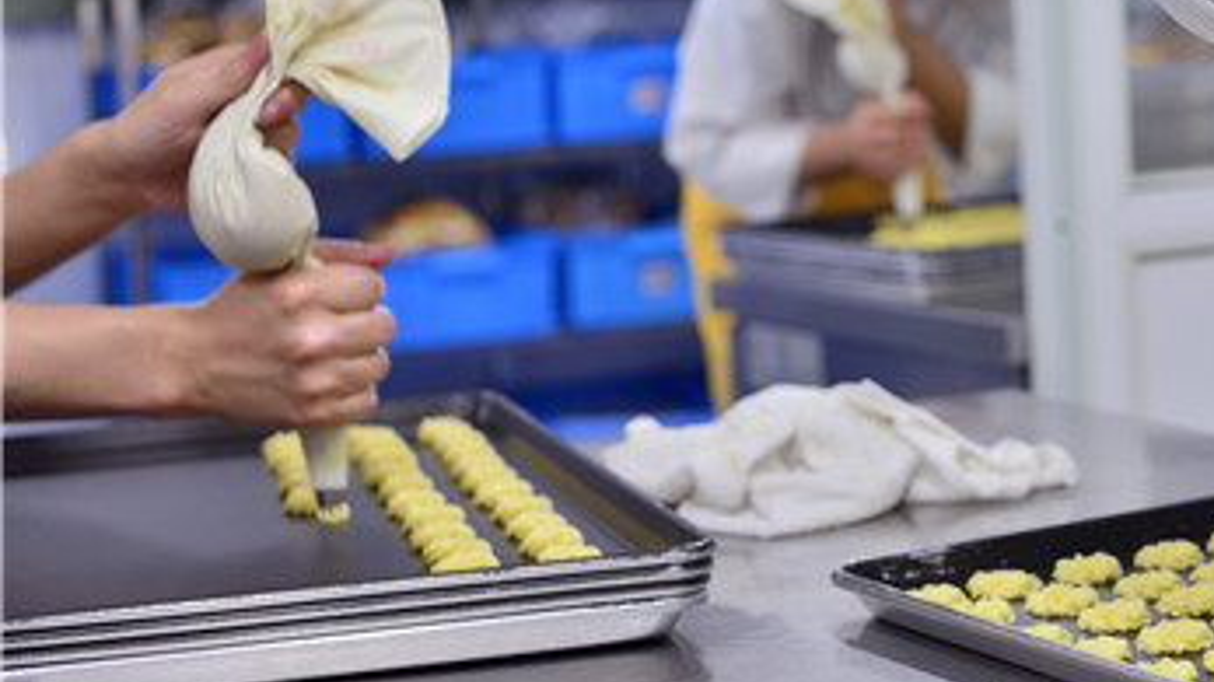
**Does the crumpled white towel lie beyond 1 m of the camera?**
Yes.

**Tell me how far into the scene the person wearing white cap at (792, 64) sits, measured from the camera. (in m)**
The person wearing white cap at (792, 64) sits about 4.1 m away.

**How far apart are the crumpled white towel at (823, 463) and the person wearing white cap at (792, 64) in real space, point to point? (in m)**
roughly 1.9 m

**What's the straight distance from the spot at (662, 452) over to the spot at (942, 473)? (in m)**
About 0.2 m.

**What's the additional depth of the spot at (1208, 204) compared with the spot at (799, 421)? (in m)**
Looks like 0.8 m.

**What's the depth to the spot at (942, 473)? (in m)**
2.2 m, roughly.

